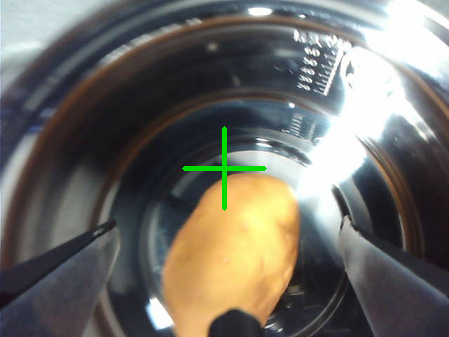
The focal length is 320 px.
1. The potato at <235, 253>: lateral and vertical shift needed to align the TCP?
Right: 0.2 cm, down: 1.2 cm.
